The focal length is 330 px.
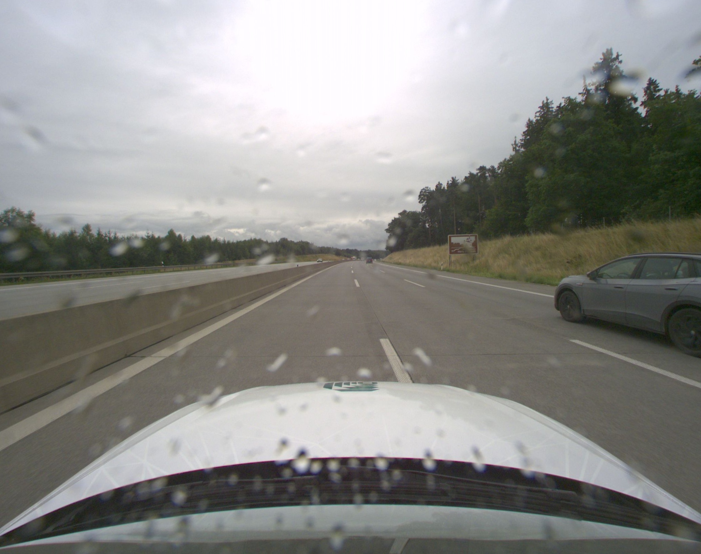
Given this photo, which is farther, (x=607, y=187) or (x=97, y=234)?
(x=97, y=234)

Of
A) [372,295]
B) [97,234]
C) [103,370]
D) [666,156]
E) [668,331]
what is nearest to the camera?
[103,370]

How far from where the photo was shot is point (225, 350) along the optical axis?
18.1 ft

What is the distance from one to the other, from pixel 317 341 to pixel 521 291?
11847 millimetres

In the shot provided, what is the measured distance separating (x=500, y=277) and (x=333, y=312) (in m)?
18.6

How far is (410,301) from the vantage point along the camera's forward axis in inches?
455

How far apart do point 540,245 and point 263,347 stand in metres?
31.8

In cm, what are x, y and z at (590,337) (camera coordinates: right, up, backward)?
(450, -111, -635)

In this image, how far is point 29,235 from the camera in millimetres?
52563

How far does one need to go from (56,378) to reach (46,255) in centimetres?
7437

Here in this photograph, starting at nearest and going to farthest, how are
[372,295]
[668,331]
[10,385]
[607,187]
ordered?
1. [10,385]
2. [668,331]
3. [372,295]
4. [607,187]

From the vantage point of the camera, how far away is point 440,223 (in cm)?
4050

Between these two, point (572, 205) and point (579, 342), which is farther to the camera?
point (572, 205)

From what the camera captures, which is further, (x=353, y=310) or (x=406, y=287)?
(x=406, y=287)

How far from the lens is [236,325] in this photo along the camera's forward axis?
7.58 metres

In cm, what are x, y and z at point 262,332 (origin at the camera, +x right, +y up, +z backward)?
(-181, -111, -680)

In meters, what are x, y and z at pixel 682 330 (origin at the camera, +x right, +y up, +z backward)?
(5.23, -0.82, -5.35)

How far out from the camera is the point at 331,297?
12.7m

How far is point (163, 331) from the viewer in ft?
20.8

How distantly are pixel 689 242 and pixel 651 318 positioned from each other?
54.0ft

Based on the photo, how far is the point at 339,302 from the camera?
1162 centimetres

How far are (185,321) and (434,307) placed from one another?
6799 millimetres

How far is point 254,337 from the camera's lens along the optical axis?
639 centimetres
